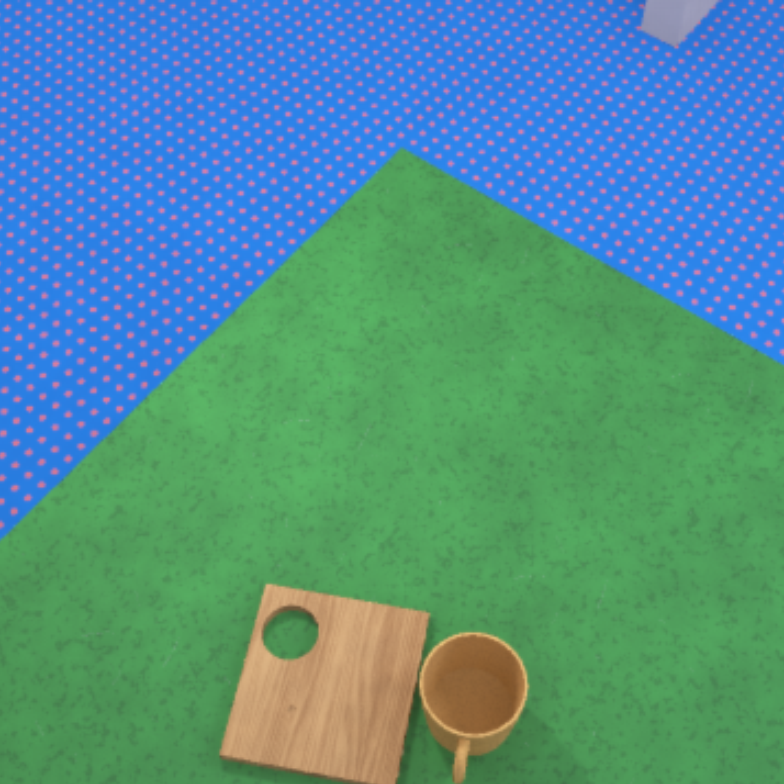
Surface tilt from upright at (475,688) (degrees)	90 degrees
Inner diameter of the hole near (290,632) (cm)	5.3 centimeters
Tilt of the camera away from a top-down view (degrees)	32 degrees
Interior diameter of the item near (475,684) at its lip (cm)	8.7 centimeters
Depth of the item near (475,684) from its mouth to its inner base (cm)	7.2 centimeters
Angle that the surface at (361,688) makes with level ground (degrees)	0 degrees
